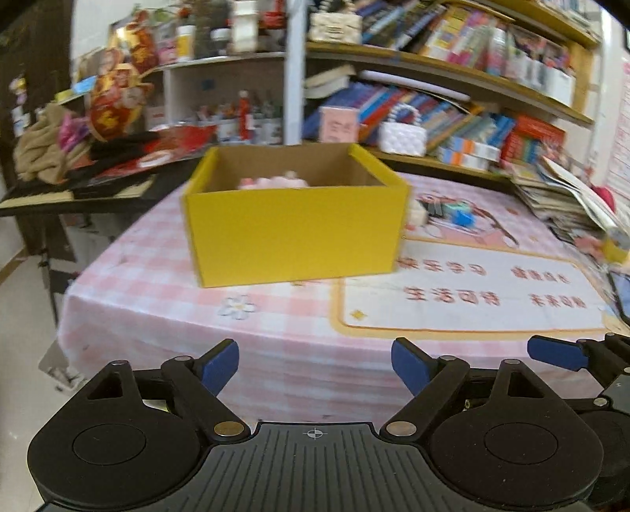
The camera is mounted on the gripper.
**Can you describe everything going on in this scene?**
A yellow box with something pale pink inside sits on a table covered with a pink and white checked cloth, beside a white mat with red Chinese characters. Behind it, shelves are packed with books, small bags and bottles, and a dark table on the left holds a pile of fabric and other items. Black robotic grippers with blue pads reach in from the bottom and right edges.

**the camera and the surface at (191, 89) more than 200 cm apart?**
no

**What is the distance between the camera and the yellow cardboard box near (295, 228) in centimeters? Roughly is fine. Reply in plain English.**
30 cm or so.

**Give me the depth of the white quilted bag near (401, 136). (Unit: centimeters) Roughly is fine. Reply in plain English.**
Somewhere near 69 cm.

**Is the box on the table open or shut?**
Open at the top

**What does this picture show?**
Black grippers in front of a table with a pink checked cloth, a yellow box and a white mat with red writing, with cluttered bookshelves behind.

